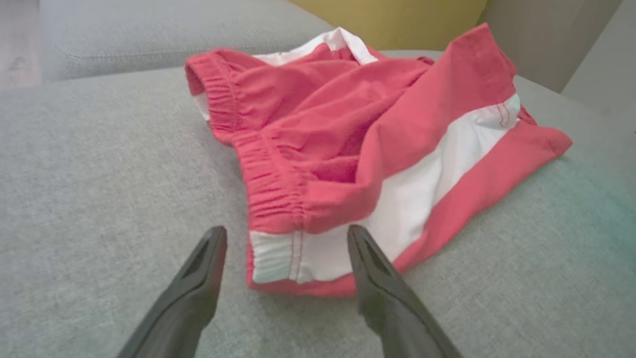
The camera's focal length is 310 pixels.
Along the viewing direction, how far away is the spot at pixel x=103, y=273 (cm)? 11.5 centimetres, roughly.
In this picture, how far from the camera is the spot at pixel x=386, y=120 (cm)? Estimated at 16.6 centimetres.
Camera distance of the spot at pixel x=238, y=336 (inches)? Somewhere near 4.3 inches.
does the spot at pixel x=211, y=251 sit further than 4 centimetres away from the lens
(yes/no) yes
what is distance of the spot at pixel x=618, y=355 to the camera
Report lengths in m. Roughly 0.157 metres.
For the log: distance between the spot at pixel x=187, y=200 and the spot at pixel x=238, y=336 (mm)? That's roughly 77 millimetres.
